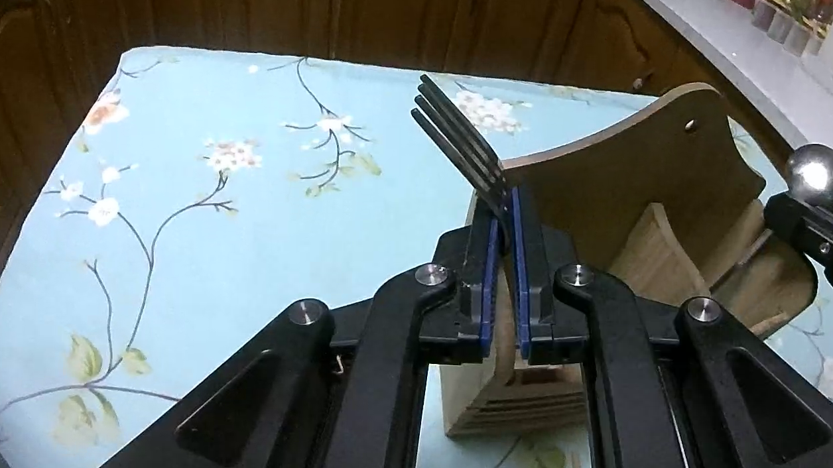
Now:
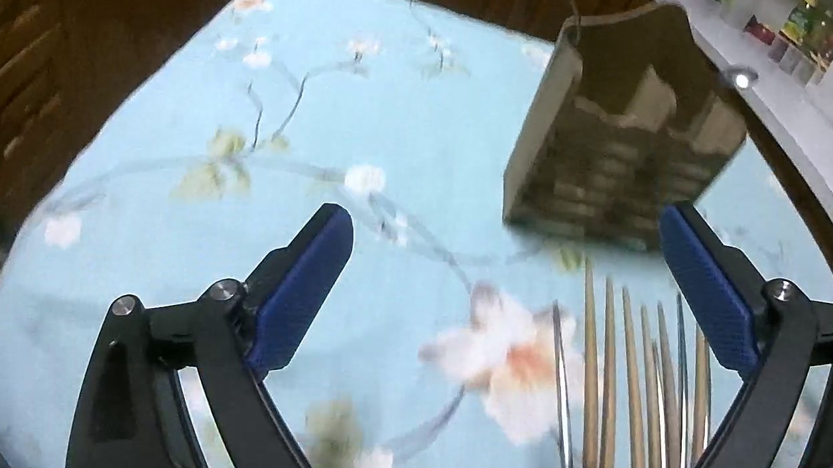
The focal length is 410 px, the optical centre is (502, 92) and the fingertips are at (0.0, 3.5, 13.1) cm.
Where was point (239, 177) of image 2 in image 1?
[105, 412]
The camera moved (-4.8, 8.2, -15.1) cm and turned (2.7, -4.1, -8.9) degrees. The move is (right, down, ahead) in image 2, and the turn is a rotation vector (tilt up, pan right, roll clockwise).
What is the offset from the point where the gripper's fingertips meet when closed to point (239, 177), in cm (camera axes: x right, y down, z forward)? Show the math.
Match in image 1: (105, 412)
Lens distortion: too large to triangulate
Estimated depth ≈ 23.8 cm
Right of the camera ≈ -18.3 cm
Down from the camera ≈ 5.9 cm
Offset = (right, down, depth) − fingertips = (-18.3, 5.9, 23.8) − (0.0, 3.5, 13.1) = (-18.3, 2.4, 10.7) cm
Is that point where the fingertips would close? no
